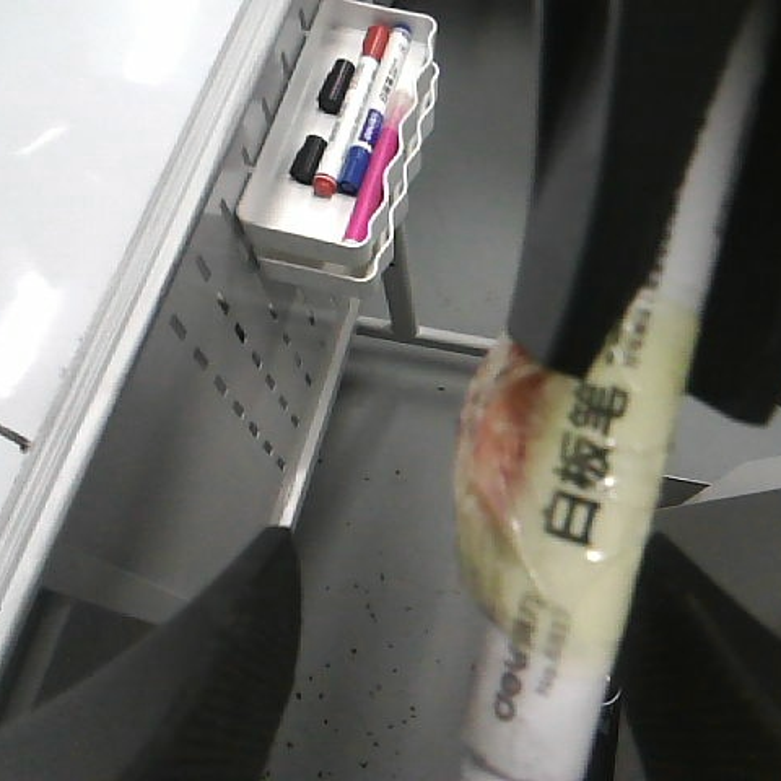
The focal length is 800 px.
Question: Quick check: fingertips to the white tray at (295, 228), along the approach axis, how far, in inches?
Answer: Around 16.2 in.

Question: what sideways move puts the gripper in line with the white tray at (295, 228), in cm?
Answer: 10.0 cm to the left.

